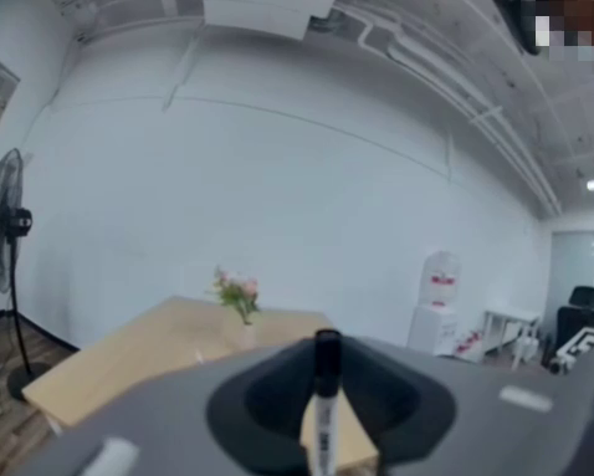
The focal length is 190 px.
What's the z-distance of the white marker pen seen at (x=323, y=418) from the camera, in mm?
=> 106 millimetres
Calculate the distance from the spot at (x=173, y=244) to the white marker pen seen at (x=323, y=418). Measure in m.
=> 1.298 metres
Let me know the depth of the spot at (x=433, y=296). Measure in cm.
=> 125.2 centimetres
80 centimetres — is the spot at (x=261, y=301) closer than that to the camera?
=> no
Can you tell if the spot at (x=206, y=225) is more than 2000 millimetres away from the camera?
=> no
